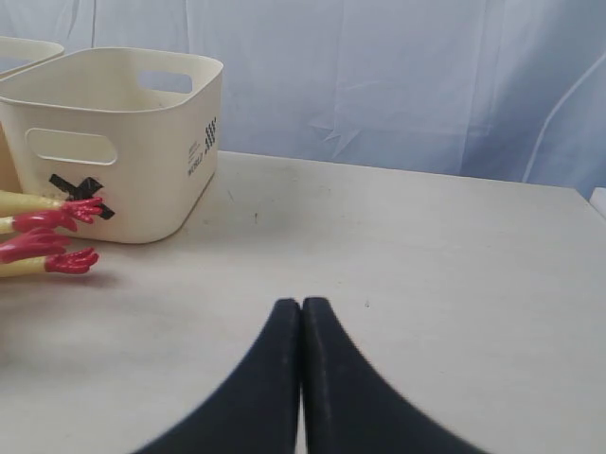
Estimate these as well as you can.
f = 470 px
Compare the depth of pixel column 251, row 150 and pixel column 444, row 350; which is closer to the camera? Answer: Pixel column 444, row 350
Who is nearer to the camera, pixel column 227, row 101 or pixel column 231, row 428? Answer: Pixel column 231, row 428
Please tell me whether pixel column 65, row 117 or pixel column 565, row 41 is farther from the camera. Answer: Pixel column 565, row 41
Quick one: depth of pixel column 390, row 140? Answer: 32 inches
